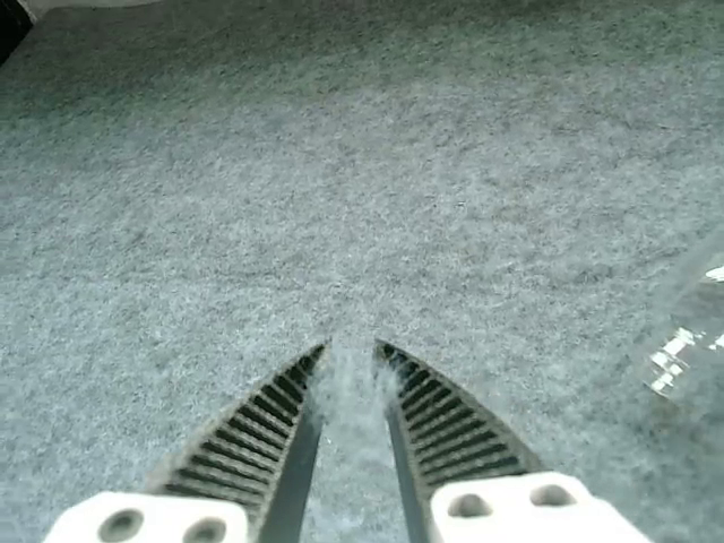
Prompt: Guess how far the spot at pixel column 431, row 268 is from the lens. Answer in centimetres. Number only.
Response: 22.2

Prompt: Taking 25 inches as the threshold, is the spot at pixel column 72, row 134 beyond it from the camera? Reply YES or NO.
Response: NO

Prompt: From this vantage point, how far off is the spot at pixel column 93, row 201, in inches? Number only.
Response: 12.4

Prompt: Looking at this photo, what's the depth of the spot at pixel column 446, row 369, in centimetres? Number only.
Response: 19.5

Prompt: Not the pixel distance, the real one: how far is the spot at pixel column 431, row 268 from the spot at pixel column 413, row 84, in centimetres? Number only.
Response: 13.2

